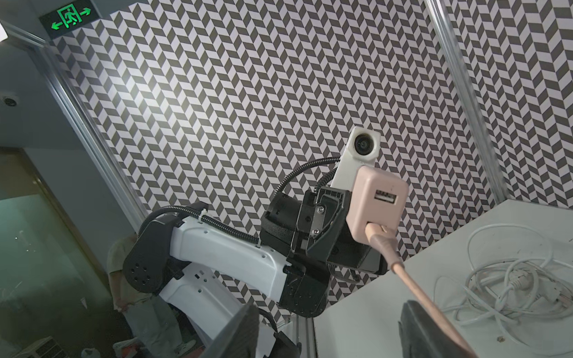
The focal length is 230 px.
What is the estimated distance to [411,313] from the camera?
76 mm

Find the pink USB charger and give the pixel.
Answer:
[376,203]

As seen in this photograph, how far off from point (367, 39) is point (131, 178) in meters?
0.749

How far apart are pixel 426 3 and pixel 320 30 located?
0.326m

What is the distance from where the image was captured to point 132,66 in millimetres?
662

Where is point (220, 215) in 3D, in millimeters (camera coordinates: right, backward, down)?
(-181, -701, 101)

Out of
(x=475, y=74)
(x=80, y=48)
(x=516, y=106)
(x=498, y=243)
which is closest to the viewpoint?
(x=498, y=243)

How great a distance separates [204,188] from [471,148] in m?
0.839

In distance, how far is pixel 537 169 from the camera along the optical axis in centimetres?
52.7

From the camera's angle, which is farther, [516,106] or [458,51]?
[458,51]

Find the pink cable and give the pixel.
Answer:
(410, 285)

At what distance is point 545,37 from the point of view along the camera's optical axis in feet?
1.316

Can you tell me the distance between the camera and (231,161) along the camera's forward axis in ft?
2.240

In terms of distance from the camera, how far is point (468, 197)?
677 millimetres

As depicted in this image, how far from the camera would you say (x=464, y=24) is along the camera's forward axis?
0.568 m

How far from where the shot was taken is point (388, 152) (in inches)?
26.37

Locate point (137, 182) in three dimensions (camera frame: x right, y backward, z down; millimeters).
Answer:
(-392, -696, 13)

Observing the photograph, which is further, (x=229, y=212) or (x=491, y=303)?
(x=229, y=212)

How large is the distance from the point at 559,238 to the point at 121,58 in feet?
3.547
